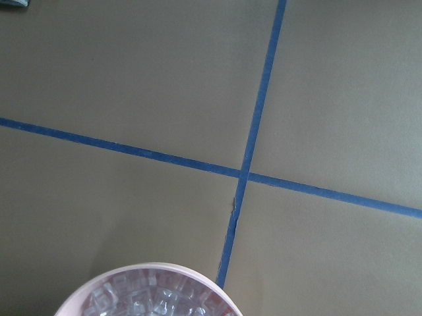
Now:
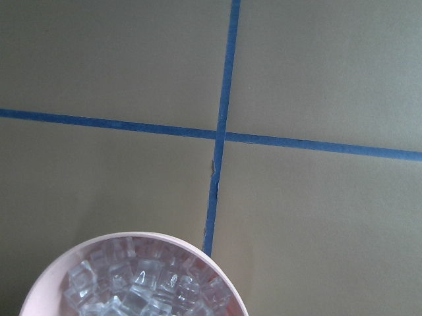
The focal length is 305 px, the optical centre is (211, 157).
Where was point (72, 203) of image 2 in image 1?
[97, 223]
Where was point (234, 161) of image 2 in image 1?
[254, 201]
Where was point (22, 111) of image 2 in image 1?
[60, 131]
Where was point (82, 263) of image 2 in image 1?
[105, 285]
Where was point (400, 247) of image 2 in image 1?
[404, 300]
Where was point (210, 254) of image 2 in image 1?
[223, 287]
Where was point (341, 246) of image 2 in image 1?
[348, 293]
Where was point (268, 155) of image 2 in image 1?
[286, 198]
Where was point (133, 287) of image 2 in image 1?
[151, 314]
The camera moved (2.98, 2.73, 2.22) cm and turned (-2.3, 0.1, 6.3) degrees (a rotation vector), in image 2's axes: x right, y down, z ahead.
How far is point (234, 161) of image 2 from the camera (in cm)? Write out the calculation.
Match in image 1: (254, 201)
Lens distortion: small
Without the rotation = (254, 201) rotated by (2.3, -0.1, -6.3) degrees = (257, 184)
Shift in x = 257 - 234 = 23 px
Pixels from centre = 257 - 211 = 46 px
Depth = (focal length · move right - pixels from centre · move ahead) / shift = (305 · 2.98 - 46 · 2.22) / 23 = (908.9 - 102.12) / 23 = 806.78 / 23 = 35.1 cm
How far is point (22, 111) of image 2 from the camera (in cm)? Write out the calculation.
Match in image 1: (60, 131)
Lens distortion: small
Without the rotation = (60, 131) rotated by (2.3, -0.1, -6.3) degrees = (56, 135)
Shift in x = 56 - 22 = 34 px
Pixels from centre = 56 - 211 = -155 px
Depth = (focal length · move right - pixels from centre · move ahead) / shift = (305 · 2.98 - (-155) · 2.22) / 34 = (908.9 - (-344.1)) / 34 = 1253 / 34 = 36.9 cm
